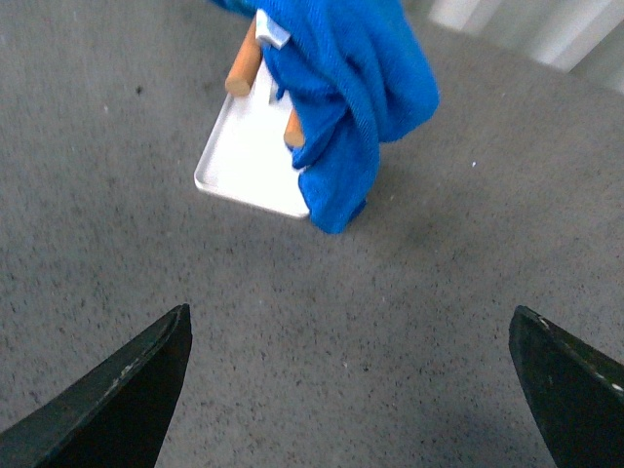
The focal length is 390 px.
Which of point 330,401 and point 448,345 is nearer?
point 330,401

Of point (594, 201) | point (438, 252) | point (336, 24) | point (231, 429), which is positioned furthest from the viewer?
point (594, 201)

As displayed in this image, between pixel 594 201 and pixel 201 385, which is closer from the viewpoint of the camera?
pixel 201 385

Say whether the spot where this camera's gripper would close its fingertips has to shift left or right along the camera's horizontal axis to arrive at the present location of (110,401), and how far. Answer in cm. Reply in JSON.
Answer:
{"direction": "left", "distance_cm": 4.3}

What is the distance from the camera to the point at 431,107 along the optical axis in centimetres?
28.3

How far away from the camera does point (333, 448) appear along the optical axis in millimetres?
268

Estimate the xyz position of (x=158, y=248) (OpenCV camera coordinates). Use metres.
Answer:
(-0.121, 0.007, 0.307)

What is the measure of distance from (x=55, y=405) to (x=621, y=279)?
505 millimetres

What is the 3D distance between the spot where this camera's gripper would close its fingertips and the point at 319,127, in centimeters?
18.2

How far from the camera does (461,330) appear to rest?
33.4 centimetres

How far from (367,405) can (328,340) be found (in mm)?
55

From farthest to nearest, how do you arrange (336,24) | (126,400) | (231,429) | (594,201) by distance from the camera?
(594,201) → (231,429) → (336,24) → (126,400)

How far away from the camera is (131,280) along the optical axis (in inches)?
11.45

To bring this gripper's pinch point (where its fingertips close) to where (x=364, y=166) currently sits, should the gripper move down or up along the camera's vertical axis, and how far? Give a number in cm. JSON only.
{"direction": "up", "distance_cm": 7.5}

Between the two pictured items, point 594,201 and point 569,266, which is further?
point 594,201

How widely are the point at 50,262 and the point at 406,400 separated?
28.5cm

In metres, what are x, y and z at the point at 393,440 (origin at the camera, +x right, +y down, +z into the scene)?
(0.059, 0.145, 0.279)

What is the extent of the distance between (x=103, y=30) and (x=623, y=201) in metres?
0.617

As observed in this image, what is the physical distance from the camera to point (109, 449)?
0.066 meters

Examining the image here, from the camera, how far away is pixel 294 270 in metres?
0.325

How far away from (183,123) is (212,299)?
176 millimetres

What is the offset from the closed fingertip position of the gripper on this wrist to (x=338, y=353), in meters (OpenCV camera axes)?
(0.012, 0.066, 0.198)

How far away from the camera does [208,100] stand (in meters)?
0.383

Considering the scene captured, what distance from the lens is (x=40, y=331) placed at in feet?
0.860

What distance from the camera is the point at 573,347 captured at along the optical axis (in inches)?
3.25

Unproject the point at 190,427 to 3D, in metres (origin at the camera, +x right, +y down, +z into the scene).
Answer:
(-0.080, 0.124, 0.256)

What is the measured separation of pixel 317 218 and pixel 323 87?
111 mm
